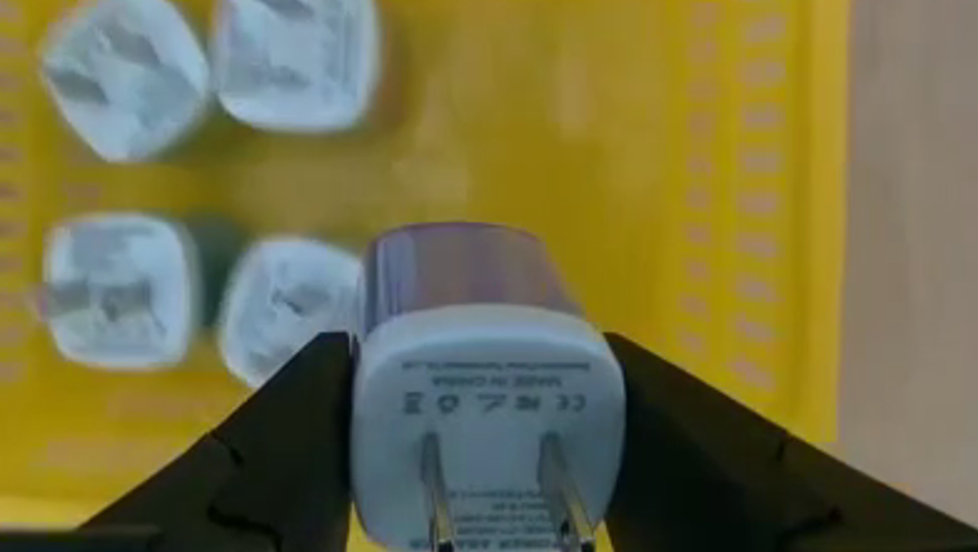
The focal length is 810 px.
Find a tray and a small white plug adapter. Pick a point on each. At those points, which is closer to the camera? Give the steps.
Tray: pixel (762, 138), depth ~ 12.5 cm
Small white plug adapter: pixel (480, 433), depth ~ 8.6 cm
Compare the depths: 8.6 < 12.5
Closer: small white plug adapter
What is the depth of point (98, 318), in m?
0.151
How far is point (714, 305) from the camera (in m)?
0.143
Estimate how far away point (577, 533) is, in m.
0.081
